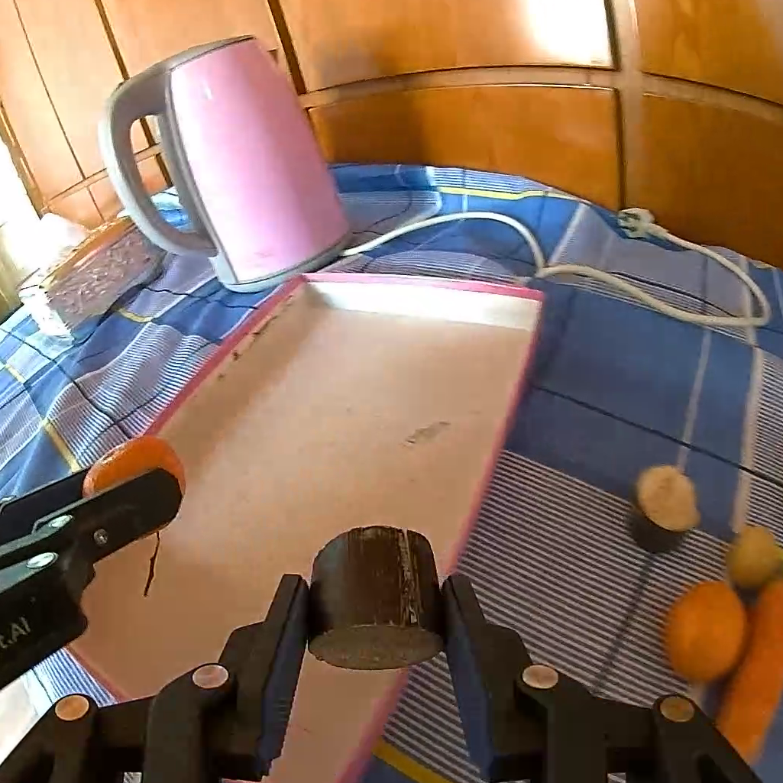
- Which is farther away in this picture, the dark cut cylinder located at (376, 605) or the small yellow fruit located at (755, 557)?
= small yellow fruit
- Hey, how wide's the dark cut cylinder located at (376, 605) (mm)? Leave out the unit.
= 32
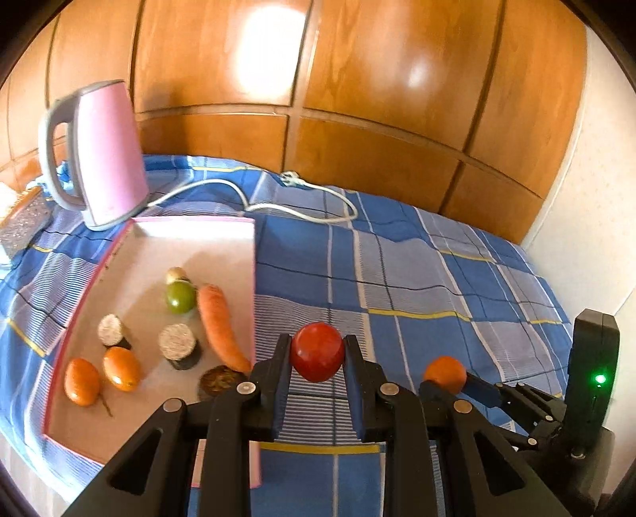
- Which is farther away in this picture, the red tomato located at (317, 356) or the carrot?
= carrot
